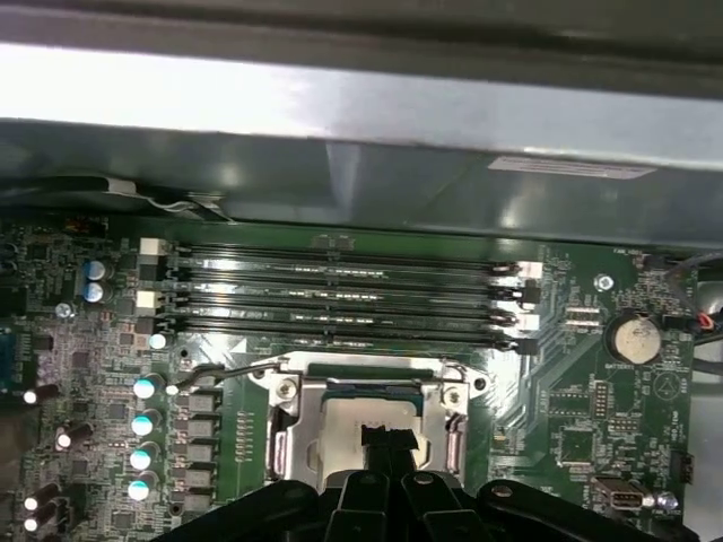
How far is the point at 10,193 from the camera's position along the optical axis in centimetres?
12.8

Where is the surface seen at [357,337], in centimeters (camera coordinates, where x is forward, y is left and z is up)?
(19.3, 0.2, -2.6)

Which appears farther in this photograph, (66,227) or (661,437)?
(661,437)

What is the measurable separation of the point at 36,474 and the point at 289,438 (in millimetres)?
111

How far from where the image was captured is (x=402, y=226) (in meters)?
0.182

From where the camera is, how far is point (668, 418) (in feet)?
0.656

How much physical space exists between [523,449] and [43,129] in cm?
20.6

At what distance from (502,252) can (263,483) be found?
0.469 ft

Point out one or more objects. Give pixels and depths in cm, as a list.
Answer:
- cpu (345, 417): 18.4 cm

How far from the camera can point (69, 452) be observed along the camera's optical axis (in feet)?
0.621

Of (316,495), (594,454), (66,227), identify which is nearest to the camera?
(316,495)

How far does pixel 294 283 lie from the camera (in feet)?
0.627

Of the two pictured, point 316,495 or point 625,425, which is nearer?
point 316,495

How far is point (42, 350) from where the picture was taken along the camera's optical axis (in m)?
0.188

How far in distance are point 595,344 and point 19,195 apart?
0.223m

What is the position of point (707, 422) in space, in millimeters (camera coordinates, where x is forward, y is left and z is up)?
(215, -169, -71)

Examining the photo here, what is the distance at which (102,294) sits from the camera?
0.595 ft

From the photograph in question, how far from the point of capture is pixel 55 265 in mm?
189
